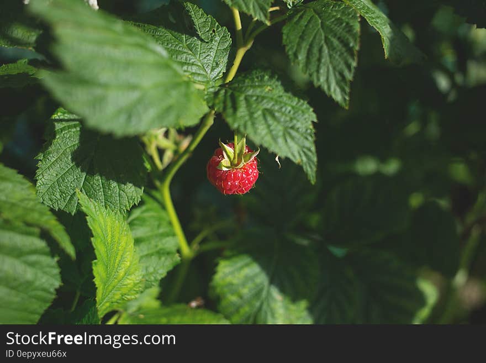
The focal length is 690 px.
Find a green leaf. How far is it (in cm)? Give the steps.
Location: (112, 257)
Edge pixels: (101, 204), (123, 307)
Span in pixels = sqrt((123 - 101)^2 + (307 - 204)^2) = 105 px
Actual span ≈ 3.6 cm
Distance from the camera = focal length * actual span / span in pixels = 690 * 3.6 / 105 = 23.7 cm
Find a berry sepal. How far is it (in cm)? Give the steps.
Location: (236, 155)
Edge pixels: (216, 166), (259, 148)
Span in pixels = sqrt((259 - 216)^2 + (166 - 148)^2) = 47 px
Actual span ≈ 1.6 cm
Distance from the camera = focal length * actual span / span in pixels = 690 * 1.6 / 47 = 23.5 cm
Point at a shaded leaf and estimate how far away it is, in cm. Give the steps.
Location: (270, 116)
Edge pixels: (230, 82), (316, 156)
Span in pixels = sqrt((316 - 230)^2 + (156 - 82)^2) = 113 px
Actual span ≈ 3.6 cm
Distance from the camera = focal length * actual span / span in pixels = 690 * 3.6 / 113 = 22.0 cm
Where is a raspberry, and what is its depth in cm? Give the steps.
Location: (233, 173)
Edge pixels: (206, 170), (258, 175)
Span in pixels = sqrt((258 - 206)^2 + (175 - 170)^2) = 52 px
Actual span ≈ 1.8 cm
Distance from the camera = focal length * actual span / span in pixels = 690 * 1.8 / 52 = 23.9 cm
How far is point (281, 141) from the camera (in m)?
0.211
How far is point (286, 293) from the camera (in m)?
0.295
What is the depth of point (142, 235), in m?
0.264
